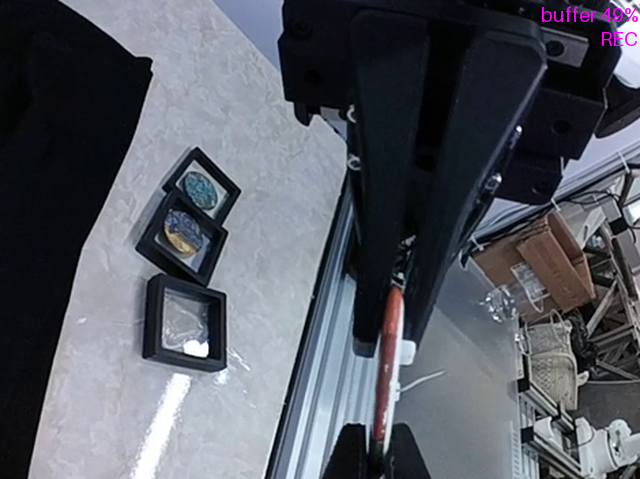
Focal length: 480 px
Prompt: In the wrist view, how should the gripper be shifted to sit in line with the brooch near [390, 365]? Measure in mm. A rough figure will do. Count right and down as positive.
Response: [5, -20]

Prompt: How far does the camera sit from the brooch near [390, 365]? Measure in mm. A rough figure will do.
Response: 89

